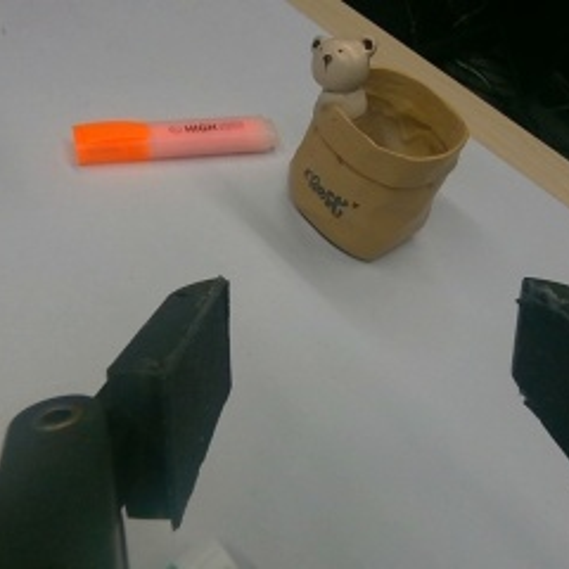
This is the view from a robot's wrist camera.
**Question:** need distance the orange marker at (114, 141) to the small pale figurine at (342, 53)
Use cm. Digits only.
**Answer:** 14.1

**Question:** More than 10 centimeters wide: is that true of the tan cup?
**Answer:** no

